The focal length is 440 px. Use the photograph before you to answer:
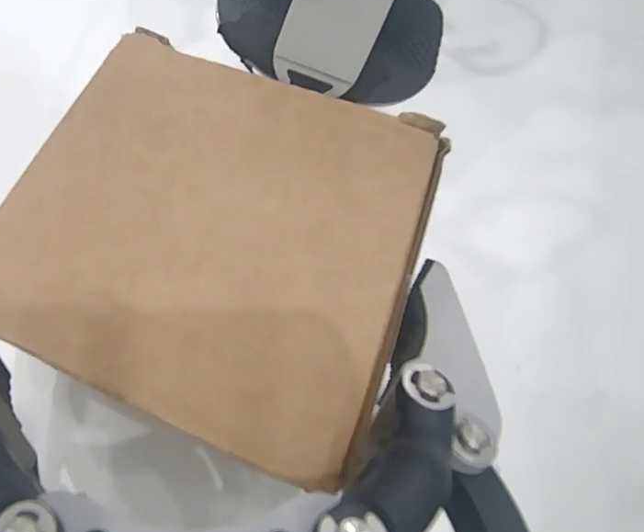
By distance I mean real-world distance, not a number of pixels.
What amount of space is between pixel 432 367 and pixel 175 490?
0.322 feet

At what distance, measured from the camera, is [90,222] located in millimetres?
81

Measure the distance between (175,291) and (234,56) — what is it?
17.3 cm

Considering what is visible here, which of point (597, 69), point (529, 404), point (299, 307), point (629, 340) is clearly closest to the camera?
point (299, 307)

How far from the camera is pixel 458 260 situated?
7.83 inches

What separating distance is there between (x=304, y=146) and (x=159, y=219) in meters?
0.035

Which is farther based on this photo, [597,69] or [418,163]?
[597,69]

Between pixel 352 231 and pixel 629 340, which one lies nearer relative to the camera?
pixel 352 231

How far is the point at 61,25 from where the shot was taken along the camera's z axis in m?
0.197

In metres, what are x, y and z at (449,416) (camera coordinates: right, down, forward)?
(0.022, 0.026, 0.086)

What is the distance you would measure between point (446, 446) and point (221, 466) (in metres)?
0.092

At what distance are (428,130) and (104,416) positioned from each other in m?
0.133

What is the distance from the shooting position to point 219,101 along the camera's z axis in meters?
0.097

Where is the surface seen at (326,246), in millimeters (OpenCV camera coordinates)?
(1, -4, 91)

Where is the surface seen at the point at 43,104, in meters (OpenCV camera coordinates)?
(-0.128, -0.077, 0.178)

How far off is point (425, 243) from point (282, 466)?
13.9 centimetres

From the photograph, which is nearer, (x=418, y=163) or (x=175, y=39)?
(x=418, y=163)

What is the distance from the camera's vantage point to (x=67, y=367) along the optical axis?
0.072 m

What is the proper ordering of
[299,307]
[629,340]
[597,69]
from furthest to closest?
[597,69]
[629,340]
[299,307]

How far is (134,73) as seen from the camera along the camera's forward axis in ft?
0.314

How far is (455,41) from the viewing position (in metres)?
0.250

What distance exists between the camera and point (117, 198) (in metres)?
0.083

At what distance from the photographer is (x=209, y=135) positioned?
0.093m
